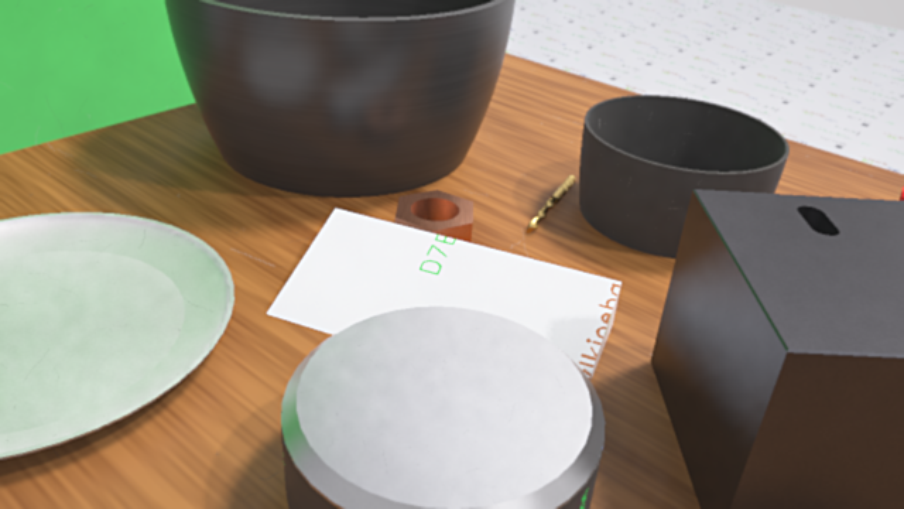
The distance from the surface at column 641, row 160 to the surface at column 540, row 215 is 2.3 inches.
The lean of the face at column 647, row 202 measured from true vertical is 4°.
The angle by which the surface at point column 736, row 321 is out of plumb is 0°.
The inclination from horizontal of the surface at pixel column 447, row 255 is 20°.
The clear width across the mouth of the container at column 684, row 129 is 3.4 inches.
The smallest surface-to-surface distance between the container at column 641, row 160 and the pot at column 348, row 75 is 1.9 inches.
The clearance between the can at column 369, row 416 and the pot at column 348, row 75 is 4.8 inches.
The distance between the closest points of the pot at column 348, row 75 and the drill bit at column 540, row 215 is 2.0 inches.
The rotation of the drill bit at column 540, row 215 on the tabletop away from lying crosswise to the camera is 65°.
